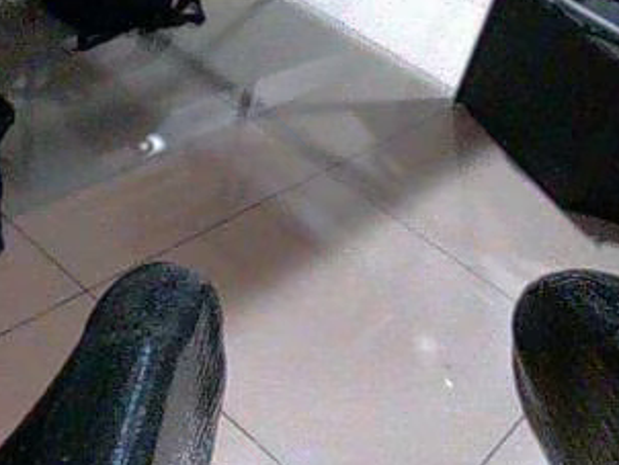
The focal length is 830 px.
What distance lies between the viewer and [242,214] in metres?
1.247

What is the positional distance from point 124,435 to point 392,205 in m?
1.277

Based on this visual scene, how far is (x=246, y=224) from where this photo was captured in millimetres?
1228

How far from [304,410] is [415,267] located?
0.326m

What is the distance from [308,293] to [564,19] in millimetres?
641

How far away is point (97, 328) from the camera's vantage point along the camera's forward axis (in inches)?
3.24

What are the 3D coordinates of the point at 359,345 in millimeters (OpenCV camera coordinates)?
(65, 148, 1091)

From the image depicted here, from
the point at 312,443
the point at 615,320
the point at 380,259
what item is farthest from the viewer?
the point at 380,259

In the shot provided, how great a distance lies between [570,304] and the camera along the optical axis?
0.298ft

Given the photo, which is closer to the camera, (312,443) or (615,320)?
(615,320)

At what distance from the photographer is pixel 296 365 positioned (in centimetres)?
104.6

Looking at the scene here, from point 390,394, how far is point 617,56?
2.157 ft

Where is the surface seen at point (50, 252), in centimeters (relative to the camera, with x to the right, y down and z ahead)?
(-34.6, 2.8, 111.3)

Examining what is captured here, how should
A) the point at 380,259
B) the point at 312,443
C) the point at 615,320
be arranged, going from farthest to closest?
the point at 380,259
the point at 312,443
the point at 615,320

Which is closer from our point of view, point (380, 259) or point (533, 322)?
point (533, 322)

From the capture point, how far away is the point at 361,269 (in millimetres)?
1203

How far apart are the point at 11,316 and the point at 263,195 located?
428 millimetres

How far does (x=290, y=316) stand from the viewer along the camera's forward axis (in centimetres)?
110.7

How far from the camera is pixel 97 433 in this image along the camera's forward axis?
6.5 centimetres

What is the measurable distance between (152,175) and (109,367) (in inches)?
48.17

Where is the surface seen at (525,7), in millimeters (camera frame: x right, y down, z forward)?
(372, -387, 1438)

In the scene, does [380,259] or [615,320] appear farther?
[380,259]

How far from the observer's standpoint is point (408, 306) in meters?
1.167
